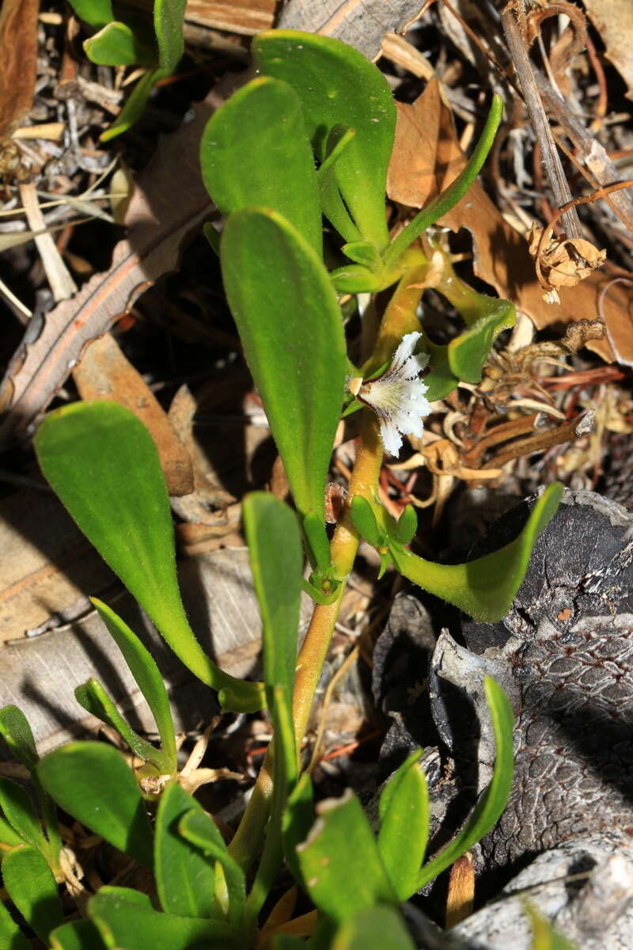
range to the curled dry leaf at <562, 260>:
10 inches.
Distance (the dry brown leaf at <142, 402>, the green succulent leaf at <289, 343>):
3 inches.
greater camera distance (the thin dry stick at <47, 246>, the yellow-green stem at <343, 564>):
The thin dry stick.
